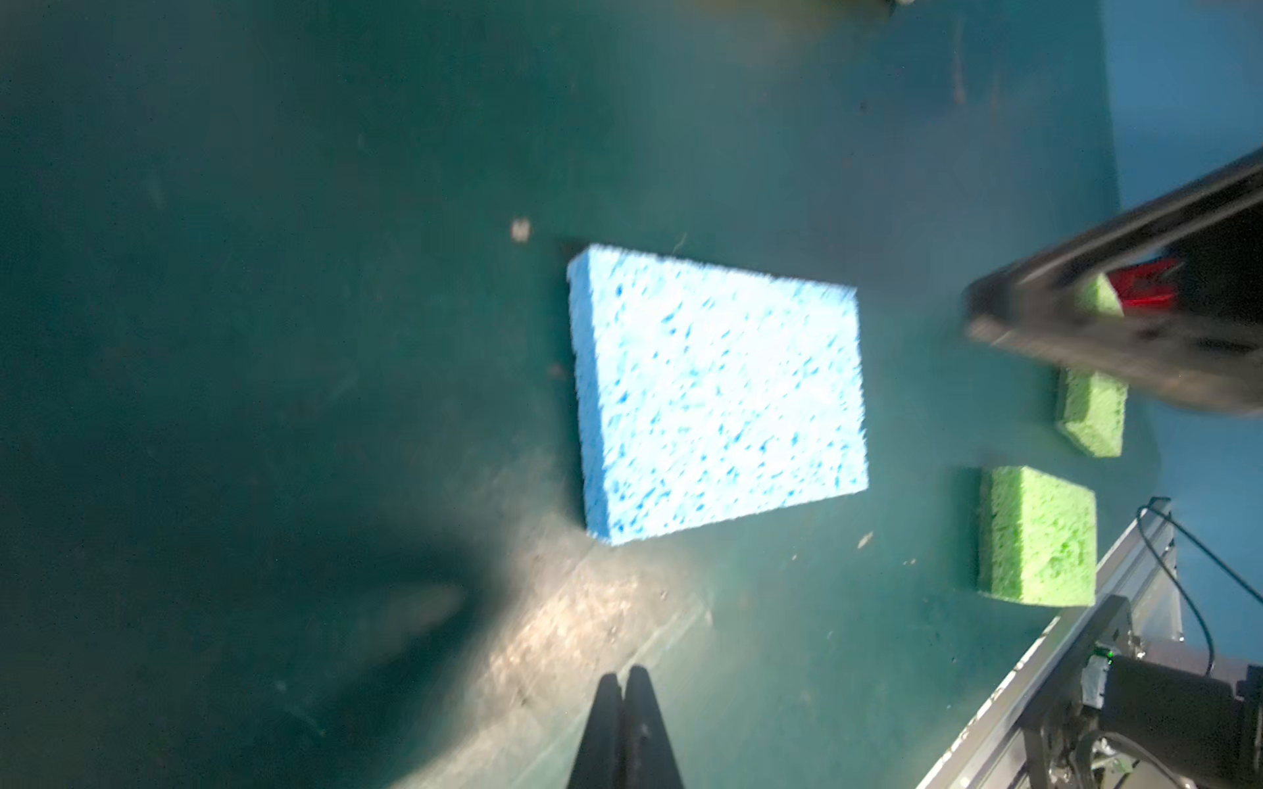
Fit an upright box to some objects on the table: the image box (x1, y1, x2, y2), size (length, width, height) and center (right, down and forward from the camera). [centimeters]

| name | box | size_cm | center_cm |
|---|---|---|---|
| blue sponge | [568, 246, 868, 544] | [11.2, 7.2, 2.2] | [3.4, 0.1, 15.2] |

